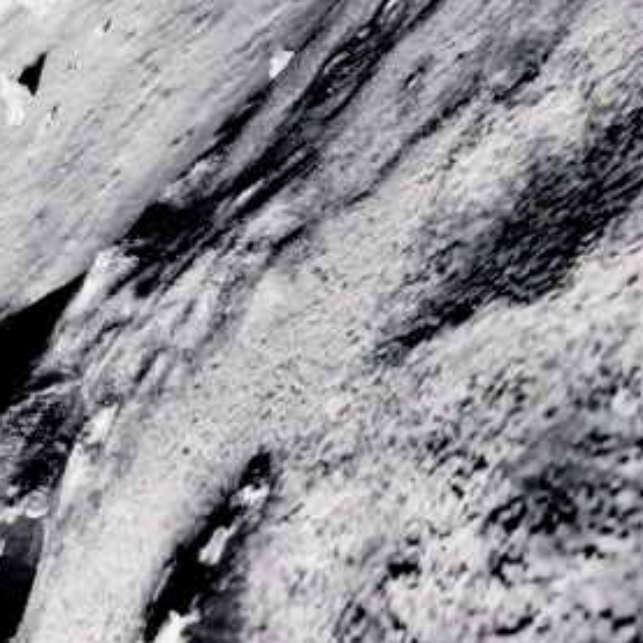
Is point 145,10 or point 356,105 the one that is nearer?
point 356,105

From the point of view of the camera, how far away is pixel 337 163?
13.0 feet

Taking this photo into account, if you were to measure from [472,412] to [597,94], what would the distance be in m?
1.11

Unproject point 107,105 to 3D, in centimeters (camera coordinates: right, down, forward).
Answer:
(-1163, -1194, 4931)

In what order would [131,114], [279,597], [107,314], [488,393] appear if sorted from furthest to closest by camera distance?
[131,114]
[107,314]
[279,597]
[488,393]

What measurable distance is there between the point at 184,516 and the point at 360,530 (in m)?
1.13

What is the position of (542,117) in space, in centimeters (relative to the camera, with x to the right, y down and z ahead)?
(74, -66, 248)

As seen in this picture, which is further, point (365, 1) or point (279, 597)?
point (365, 1)

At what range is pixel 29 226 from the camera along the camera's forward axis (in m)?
51.3

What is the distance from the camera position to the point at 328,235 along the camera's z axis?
340cm

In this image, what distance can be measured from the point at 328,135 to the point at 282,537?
2.79 meters

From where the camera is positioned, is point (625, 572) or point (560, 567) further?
point (560, 567)

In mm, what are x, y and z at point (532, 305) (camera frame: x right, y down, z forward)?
(549, -39, 1876)

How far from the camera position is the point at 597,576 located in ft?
4.10

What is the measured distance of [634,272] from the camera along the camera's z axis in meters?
1.61

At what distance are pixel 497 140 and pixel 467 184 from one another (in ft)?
0.60

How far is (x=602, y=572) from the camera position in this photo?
4.09 feet

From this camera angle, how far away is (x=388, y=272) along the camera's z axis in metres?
2.74

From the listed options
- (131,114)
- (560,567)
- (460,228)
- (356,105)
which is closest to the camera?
(560,567)

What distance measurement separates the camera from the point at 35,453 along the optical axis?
17.8 feet

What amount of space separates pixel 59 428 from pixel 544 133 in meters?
4.14

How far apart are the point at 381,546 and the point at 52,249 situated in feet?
146

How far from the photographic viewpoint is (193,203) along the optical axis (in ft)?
22.1
